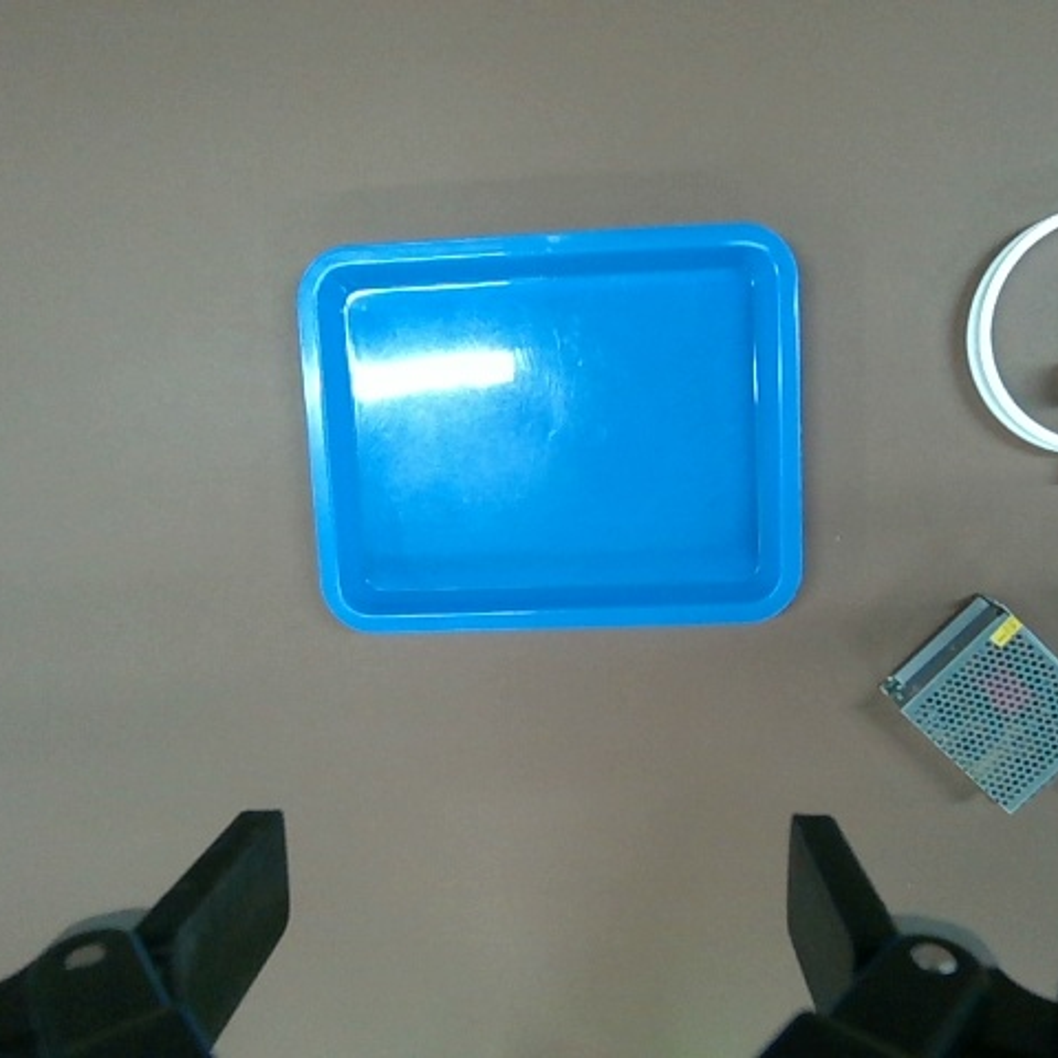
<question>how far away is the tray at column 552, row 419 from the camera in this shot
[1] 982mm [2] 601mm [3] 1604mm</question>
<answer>2</answer>
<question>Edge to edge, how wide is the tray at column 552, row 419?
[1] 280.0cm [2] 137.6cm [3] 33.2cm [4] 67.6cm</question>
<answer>3</answer>
